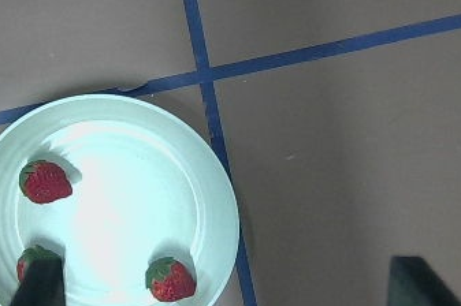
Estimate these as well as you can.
Q: Could you work out the distance between the plate seen at (152, 191) and the red strawberry seen at (171, 283)? Use cm. Leave out the unit.
A: 6.7
Q: Am I right that the red strawberry seen at (171, 283) is wider than 6.5cm?
A: no
